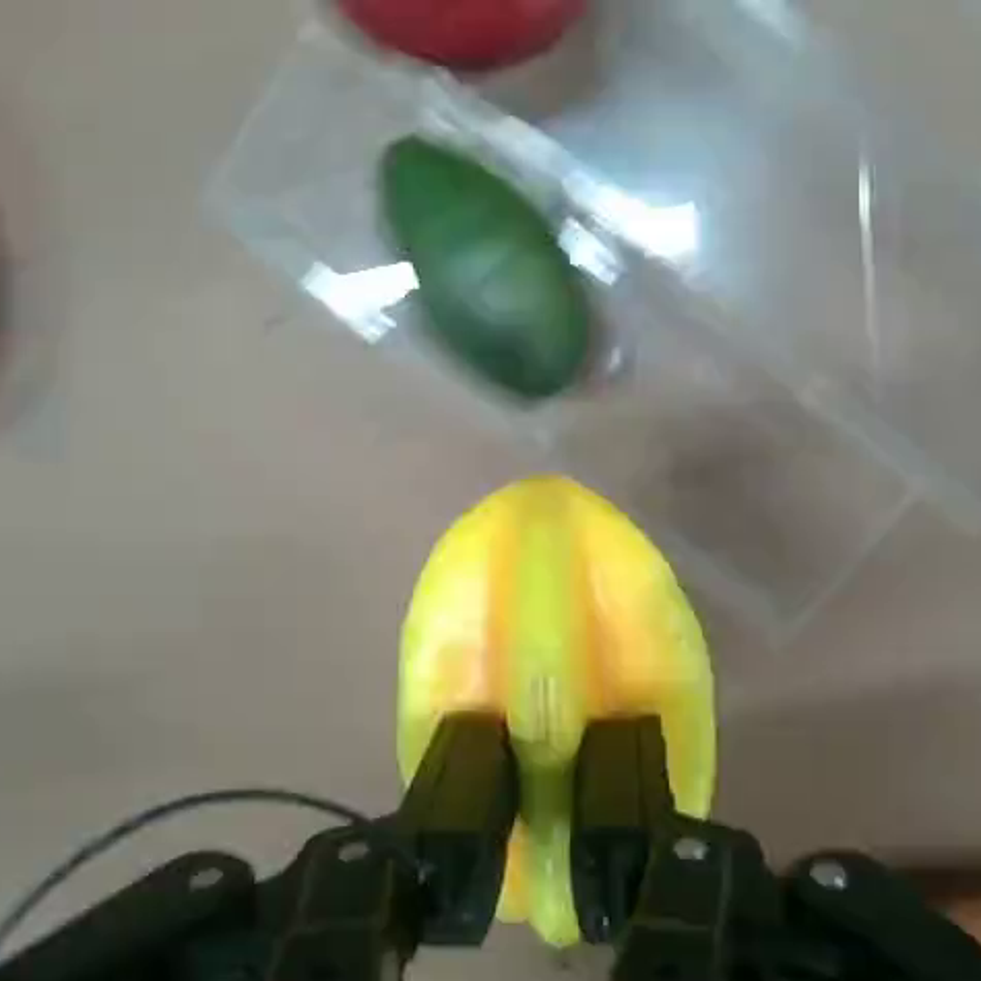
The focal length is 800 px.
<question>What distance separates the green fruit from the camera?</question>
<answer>247 mm</answer>
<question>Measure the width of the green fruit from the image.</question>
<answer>46 mm</answer>
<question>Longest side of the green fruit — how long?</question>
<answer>92 mm</answer>
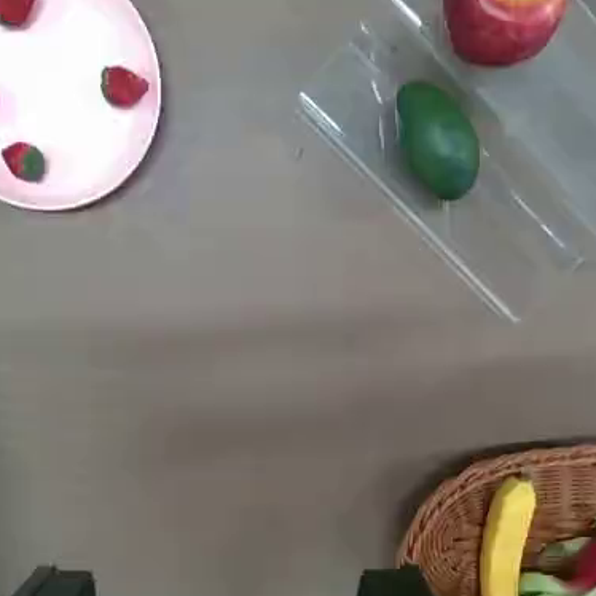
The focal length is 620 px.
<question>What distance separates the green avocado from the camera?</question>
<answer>471 mm</answer>
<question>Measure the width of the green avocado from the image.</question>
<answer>55 mm</answer>
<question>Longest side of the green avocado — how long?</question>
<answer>94 mm</answer>
